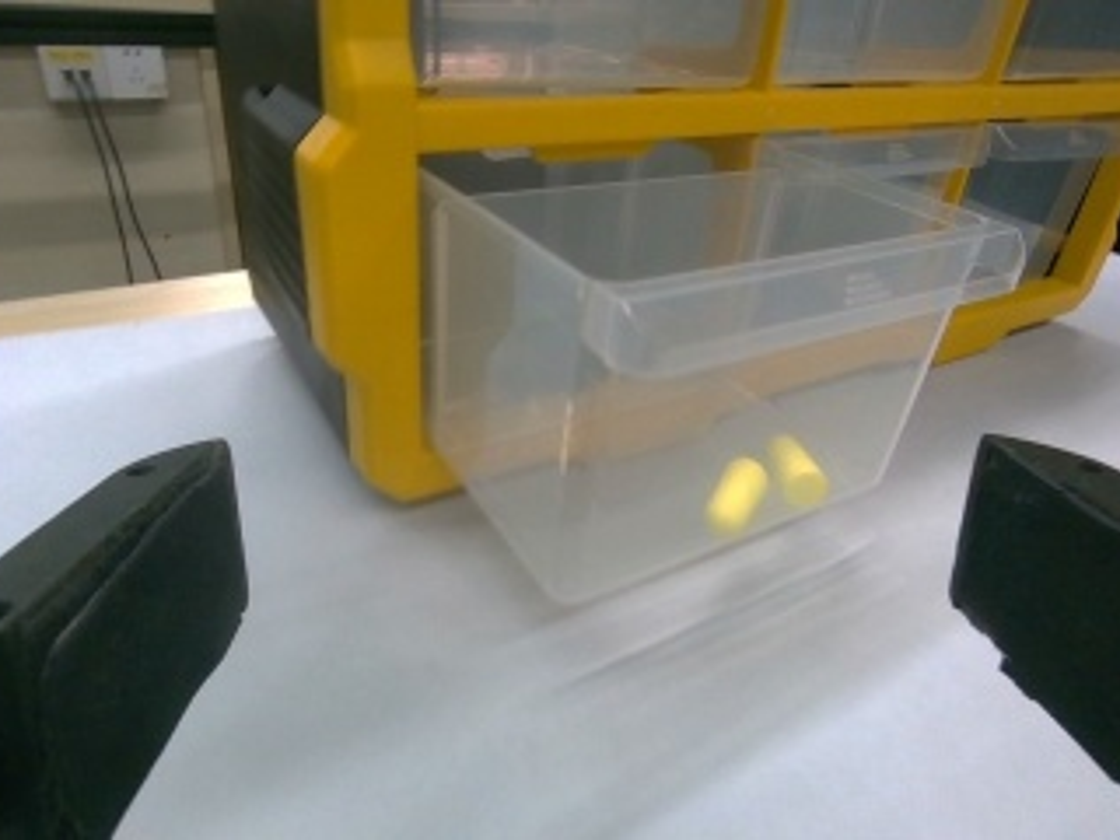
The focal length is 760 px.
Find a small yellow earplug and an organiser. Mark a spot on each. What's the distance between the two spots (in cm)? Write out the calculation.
Small yellow earplug: at (740, 491), depth: about 18.2 cm
Organiser: at (687, 320), depth: about 13.2 cm
Difference in the image plane: about 4.2 cm
Depth difference = 18.2 - 13.2 = 5.0 cm
Distance = sqrt(difference in the image plane^2 + depth difference^2) = sqrt(4.2^2 + 5.0^2) = 6.5 cm
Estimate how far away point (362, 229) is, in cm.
18.0
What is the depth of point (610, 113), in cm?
20.8
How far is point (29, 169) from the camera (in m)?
1.175
